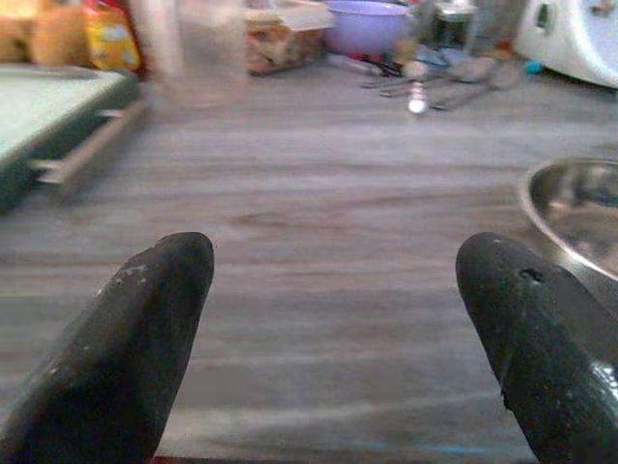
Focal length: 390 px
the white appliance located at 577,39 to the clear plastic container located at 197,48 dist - 0.416 m
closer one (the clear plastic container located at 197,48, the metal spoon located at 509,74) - the clear plastic container
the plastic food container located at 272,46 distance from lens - 0.443 m
